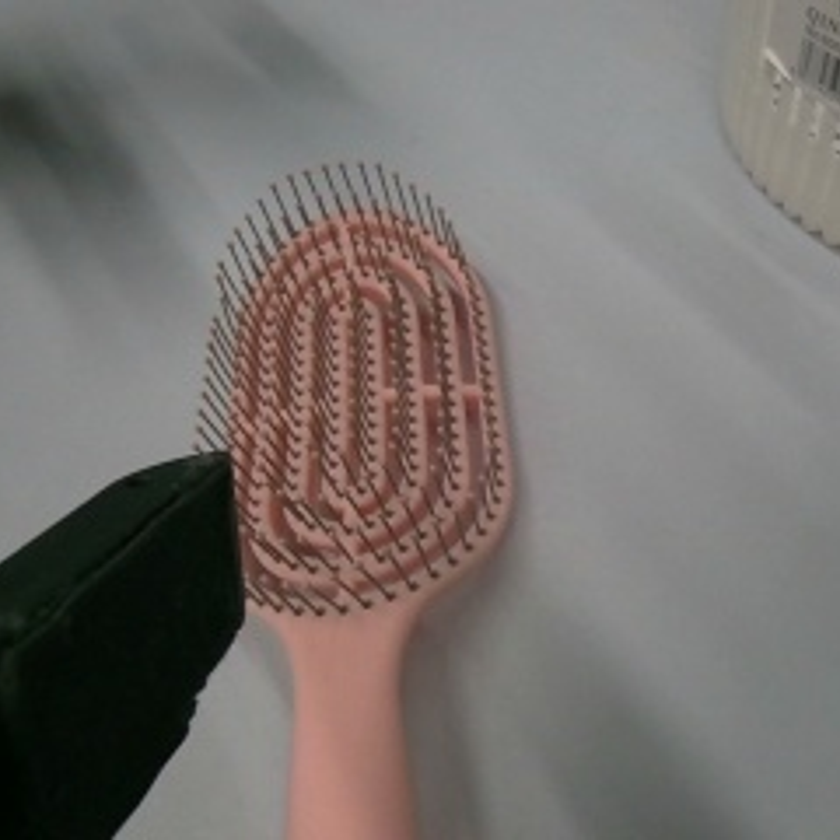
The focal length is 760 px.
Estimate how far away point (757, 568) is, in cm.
16.8
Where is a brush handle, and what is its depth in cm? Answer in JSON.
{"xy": [348, 747], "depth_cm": 13.5}
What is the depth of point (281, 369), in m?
0.196
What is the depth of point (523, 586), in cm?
17.2
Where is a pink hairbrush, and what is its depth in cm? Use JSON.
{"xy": [355, 411], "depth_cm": 18.7}
